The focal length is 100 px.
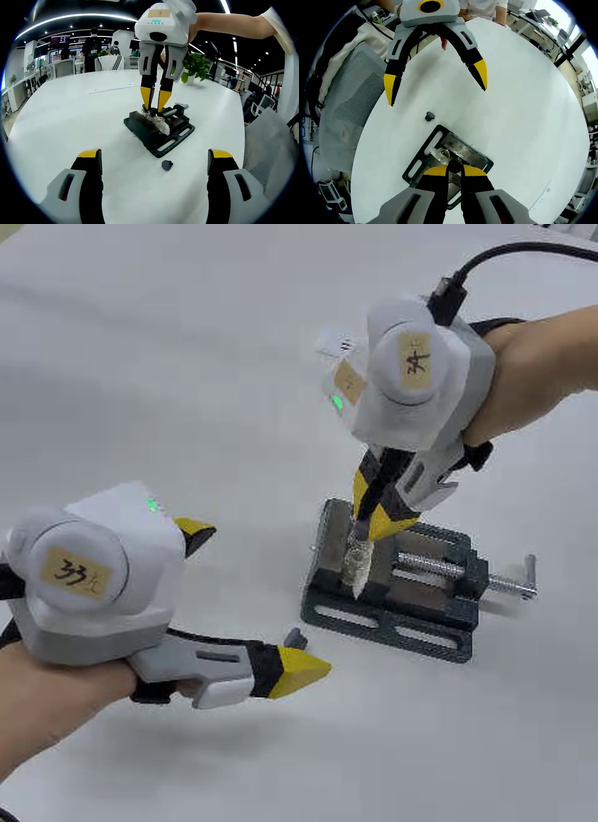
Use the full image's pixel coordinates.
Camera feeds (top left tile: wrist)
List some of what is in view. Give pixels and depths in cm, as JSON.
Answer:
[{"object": "plant", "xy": [198, 65], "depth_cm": 65.2}, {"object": "vise", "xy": [159, 130], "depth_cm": 17.6}]

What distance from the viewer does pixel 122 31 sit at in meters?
3.951

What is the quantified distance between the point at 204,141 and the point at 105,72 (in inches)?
38.25

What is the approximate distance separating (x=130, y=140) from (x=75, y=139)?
132 mm

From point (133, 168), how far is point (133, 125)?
0.300ft

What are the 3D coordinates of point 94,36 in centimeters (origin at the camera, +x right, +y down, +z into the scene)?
(-129.5, -159.8, 146.6)

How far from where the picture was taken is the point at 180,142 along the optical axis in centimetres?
21.2

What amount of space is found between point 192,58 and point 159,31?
707 mm

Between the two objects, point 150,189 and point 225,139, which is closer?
point 150,189

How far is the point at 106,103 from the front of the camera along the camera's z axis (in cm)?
32.2

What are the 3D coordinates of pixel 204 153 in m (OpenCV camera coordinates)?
(0.116, 0.102, 0.185)

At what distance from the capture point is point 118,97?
381 millimetres

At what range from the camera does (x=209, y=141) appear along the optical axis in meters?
0.223

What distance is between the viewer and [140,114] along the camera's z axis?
213 mm

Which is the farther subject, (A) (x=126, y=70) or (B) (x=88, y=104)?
(A) (x=126, y=70)

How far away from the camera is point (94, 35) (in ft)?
4.801

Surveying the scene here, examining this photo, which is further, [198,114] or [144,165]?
[198,114]

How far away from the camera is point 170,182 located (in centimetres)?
12.6
